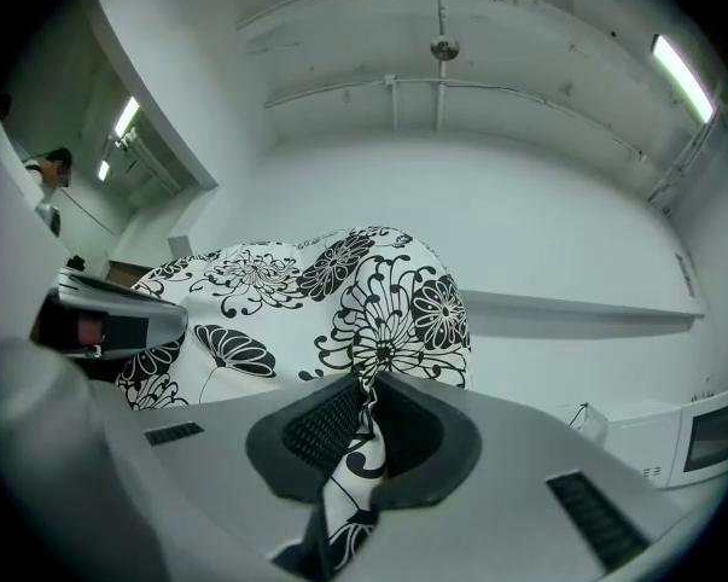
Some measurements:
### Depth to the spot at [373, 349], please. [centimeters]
It's roughly 11.0 cm from the lens.

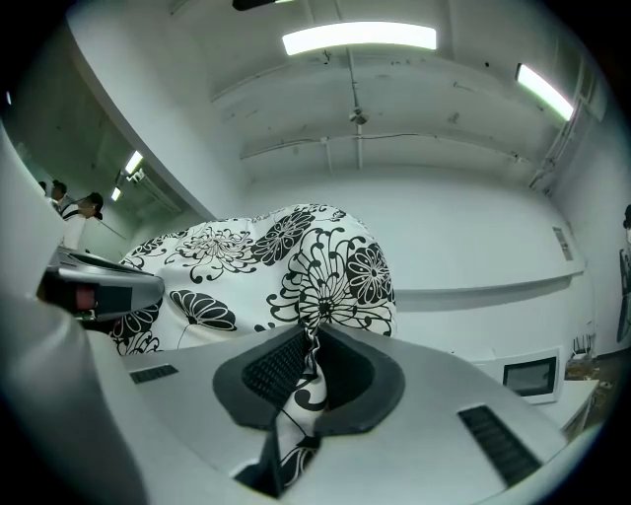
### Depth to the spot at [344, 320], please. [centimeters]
It's roughly 11.0 cm from the lens.

